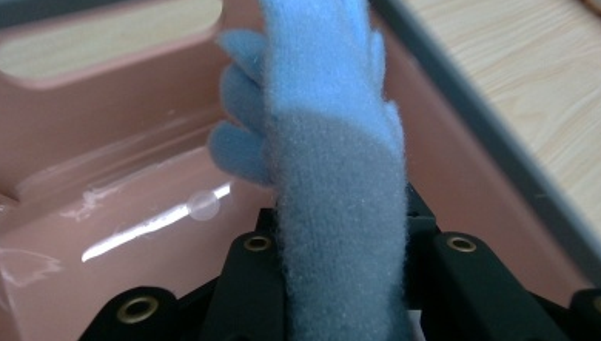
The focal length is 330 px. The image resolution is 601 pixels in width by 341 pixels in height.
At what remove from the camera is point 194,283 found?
160 mm

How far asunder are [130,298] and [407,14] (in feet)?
0.42

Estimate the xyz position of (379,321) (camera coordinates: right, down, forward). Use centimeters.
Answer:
(1.6, 3.1, 6.8)

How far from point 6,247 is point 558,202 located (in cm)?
22.1

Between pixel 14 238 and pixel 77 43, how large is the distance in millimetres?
114

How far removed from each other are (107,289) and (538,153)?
271 mm

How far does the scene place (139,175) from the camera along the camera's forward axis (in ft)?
0.57

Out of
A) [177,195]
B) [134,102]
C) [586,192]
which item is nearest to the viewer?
[134,102]

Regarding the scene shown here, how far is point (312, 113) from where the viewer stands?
72mm

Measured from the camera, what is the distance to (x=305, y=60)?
2.99 inches

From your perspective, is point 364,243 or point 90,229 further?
point 90,229

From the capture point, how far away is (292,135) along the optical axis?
0.07 metres

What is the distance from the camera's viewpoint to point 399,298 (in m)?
0.07

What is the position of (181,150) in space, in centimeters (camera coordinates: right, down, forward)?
(-6.4, -1.1, 18.1)

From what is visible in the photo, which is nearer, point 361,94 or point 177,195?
point 361,94

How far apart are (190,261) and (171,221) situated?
22mm

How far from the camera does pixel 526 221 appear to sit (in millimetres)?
112

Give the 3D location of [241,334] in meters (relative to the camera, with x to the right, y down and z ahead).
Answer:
(-0.009, 0.026, 0.053)

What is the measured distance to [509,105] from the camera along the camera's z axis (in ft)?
0.78

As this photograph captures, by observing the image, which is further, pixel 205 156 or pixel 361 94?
pixel 205 156

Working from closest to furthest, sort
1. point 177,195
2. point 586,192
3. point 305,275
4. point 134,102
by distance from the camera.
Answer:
point 305,275 < point 134,102 < point 177,195 < point 586,192

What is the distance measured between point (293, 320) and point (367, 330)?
0.050ft

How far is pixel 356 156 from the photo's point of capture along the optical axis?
0.232ft
